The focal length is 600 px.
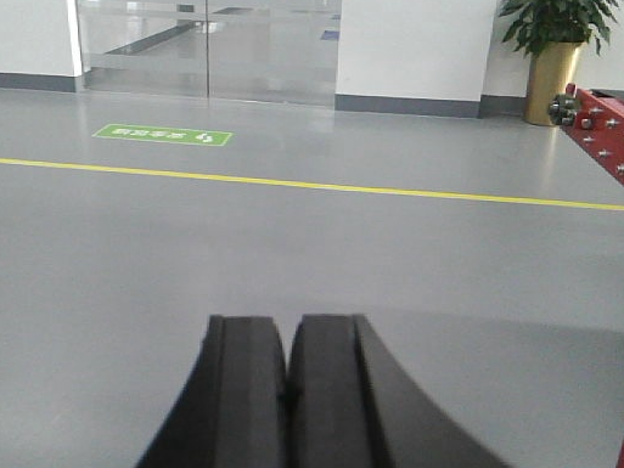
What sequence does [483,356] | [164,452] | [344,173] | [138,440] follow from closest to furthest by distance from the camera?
[164,452], [138,440], [483,356], [344,173]

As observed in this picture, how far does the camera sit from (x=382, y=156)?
3136 mm

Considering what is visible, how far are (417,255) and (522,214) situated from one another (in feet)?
2.095

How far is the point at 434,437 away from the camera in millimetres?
95

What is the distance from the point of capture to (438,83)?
385.2 cm

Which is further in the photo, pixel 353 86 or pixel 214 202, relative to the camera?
pixel 353 86

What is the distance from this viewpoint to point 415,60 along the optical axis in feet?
12.484

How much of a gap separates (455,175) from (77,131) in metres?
2.037

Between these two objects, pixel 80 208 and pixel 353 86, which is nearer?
pixel 80 208

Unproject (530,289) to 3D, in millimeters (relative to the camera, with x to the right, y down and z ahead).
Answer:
(700, 177, 1987)

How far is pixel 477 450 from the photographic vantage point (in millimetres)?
94

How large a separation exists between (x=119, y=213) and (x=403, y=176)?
1.319m

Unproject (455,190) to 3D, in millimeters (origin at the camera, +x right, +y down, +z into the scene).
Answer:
(647, -200, 2745)

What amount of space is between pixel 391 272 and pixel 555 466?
32.40 inches

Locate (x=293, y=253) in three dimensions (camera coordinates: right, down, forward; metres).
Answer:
(-0.065, 0.068, 2.119)

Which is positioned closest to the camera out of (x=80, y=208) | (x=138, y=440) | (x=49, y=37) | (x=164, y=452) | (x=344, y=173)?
(x=164, y=452)

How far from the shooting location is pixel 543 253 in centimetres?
222.1

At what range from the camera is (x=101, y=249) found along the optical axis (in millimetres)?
2068

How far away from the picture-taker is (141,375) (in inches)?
59.17

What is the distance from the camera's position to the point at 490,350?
66.28 inches

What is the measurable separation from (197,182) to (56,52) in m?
2.013

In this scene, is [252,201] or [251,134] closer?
[252,201]

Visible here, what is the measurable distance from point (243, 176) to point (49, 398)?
1.534 metres
